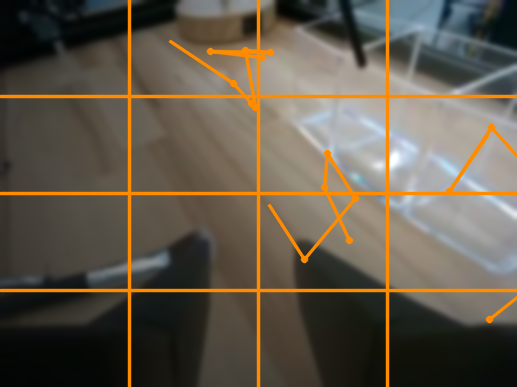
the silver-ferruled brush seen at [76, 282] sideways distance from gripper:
Left by 9 centimetres.
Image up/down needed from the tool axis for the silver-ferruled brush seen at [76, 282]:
Down.
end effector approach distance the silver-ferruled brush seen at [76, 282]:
7 centimetres.
